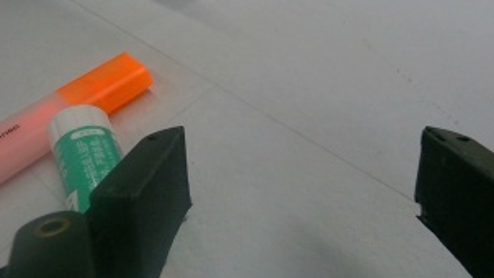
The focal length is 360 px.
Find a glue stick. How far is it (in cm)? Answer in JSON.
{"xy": [84, 149], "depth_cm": 13.5}
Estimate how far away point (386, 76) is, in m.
0.201
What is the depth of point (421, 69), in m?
0.206
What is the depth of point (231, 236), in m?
0.140
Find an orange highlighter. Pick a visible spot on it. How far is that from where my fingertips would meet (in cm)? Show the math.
Where the fingertips would meet: pixel (299, 151), depth ≈ 11.2 cm
Orange highlighter: pixel (30, 131), depth ≈ 15.3 cm
Ahead = object depth − fingertip depth = 15.3 − 11.2 = 4.1 cm
Right of the fingertips ≈ -11.3 cm
Down from the fingertips ≈ -0.6 cm
Straight-line distance = √(ahead² + right² + down²) = √(4.1² + (-11.3)² + (-0.6)²) = 12.0 cm
